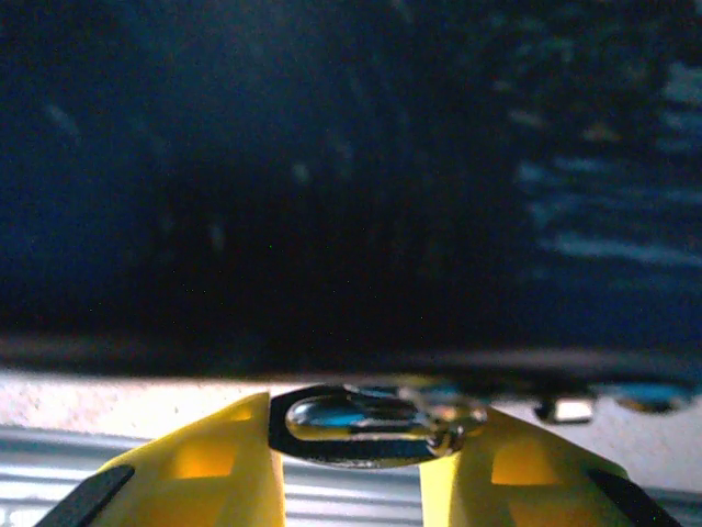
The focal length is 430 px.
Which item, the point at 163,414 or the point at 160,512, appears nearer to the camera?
the point at 160,512

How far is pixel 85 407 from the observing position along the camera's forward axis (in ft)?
0.894

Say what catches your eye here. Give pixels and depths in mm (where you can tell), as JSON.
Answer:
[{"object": "shiny metal padlock", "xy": [372, 416], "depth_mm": 74}, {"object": "dark blue painted box", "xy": [351, 165]}]

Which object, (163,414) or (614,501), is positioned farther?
(163,414)

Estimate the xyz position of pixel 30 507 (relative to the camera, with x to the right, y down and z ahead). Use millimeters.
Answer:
(-239, 182, 315)

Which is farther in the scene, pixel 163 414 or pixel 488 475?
pixel 163 414

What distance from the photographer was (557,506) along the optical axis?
53mm

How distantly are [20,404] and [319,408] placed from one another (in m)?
0.280

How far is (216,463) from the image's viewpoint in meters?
0.063

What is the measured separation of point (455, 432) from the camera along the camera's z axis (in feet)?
0.237

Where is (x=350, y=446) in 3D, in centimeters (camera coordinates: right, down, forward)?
(0.0, 3.0, 7.1)

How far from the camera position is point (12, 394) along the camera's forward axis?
25.9 centimetres

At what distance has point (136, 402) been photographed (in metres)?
0.276

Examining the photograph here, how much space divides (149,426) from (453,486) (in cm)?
29.0

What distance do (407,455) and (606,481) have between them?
0.028 m

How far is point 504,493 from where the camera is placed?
5.5cm

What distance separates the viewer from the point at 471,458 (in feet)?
0.211

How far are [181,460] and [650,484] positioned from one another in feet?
1.766
